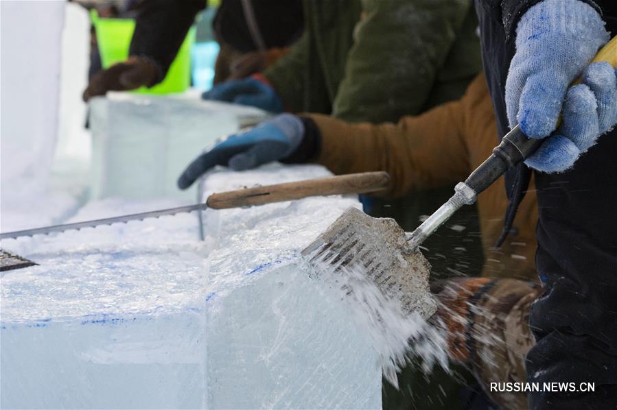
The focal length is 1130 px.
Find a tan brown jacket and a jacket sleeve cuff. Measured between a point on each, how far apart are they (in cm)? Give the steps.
Tan brown jacket: at (439, 165), depth ≈ 183.2 cm
Jacket sleeve cuff: at (306, 145), depth ≈ 176.9 cm
Offset across the image ≈ 21.8 cm
Depth offset = 183.2 - 176.9 = 6.3 cm
Straight-line distance = √(offset across the image² + depth offset²) = √(21.8² + 6.3²) = 22.7 cm
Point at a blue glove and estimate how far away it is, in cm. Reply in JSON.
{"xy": [249, 148], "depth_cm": 171.7}
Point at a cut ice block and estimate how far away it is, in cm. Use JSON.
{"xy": [154, 141], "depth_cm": 210.4}
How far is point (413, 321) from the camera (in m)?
1.24
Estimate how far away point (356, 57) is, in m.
2.05
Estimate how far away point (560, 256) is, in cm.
132.1
